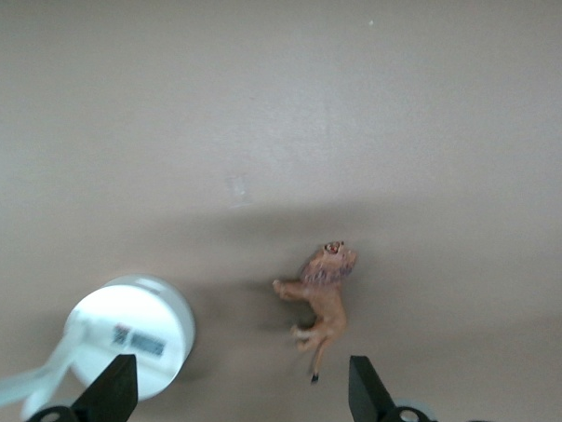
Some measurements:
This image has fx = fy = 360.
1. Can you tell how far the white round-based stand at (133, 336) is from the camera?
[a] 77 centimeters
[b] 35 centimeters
[b] 35 centimeters
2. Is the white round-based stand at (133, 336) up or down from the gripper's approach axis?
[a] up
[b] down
[b] down
